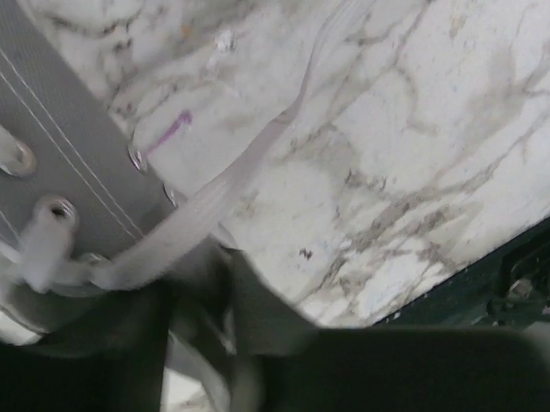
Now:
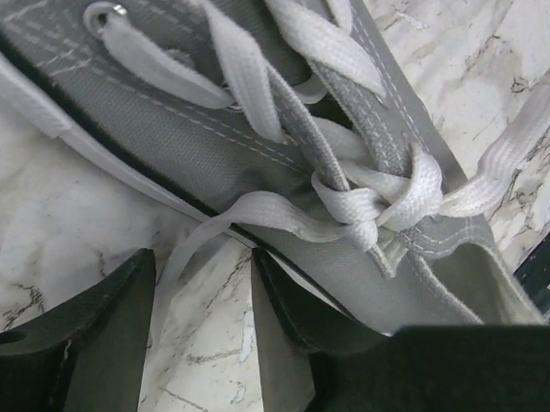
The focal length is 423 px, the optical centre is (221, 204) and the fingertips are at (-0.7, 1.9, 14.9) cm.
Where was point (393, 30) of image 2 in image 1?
[201, 92]
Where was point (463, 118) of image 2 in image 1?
[281, 195]
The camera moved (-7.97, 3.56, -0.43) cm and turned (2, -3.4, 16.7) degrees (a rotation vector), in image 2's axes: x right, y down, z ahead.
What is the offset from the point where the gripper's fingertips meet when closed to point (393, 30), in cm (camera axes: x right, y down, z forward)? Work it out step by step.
Same point in image 1: (201, 92)
Lens distortion: small
Corrected for the turn = (201, 92) rotated by (-2, 3.4, -16.7) degrees = (197, 115)
Disparity in x = 197 - 393 = -196 px
Pixels from centre = 197 - 221 = -24 px
Depth = (focal length * move right - pixels from centre * move ahead) / disparity = (423 * (-7.97) - (-24) * (-0.43)) / (-196) = (-3371.31 - 10.32) / (-196) = -3381.63 / (-196) = 17.3 cm
Right of the camera = (x - centre x) * depth / focal length = (393 - 221) * 17.3 / 423 = 7.0 cm
Down from the camera = (y - centre y) * depth / focal length = (30 - 204) * 17.3 / 423 = -7.1 cm
From the fingertips = (right, down, depth) - fingertips = (7.0, -7.1, 17.3) - (-0.7, 1.9, 14.9) = (7.7, -9.0, 2.4) cm
Would closing now pinch that exact spot? no
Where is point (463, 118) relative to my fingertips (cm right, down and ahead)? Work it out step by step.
Same point in image 1: (281, 195)
Lens distortion: small
Corrected for the turn = (281, 195) rotated by (-2, 3.4, -16.7) degrees = (303, 189)
Disparity in x = 303 - 463 = -160 px
Pixels from centre = 303 - 221 = 82 px
Depth = (focal length * move right - pixels from centre * move ahead) / disparity = (423 * (-7.97) - 82 * (-0.43)) / (-160) = (-3371.31 - (-35.26)) / (-160) = -3336.05 / (-160) = 20.9 cm
Right of the camera = (x - centre x) * depth / focal length = (463 - 221) * 20.9 / 423 = 12.0 cm
Down from the camera = (y - centre y) * depth / focal length = (118 - 204) * 20.9 / 423 = -4.2 cm
From the fingertips = (right, down, depth) - fingertips = (12.0, -4.2, 20.9) - (-0.7, 1.9, 14.9) = (12.7, -6.1, 6.0) cm
Would closing now pinch that exact spot? no
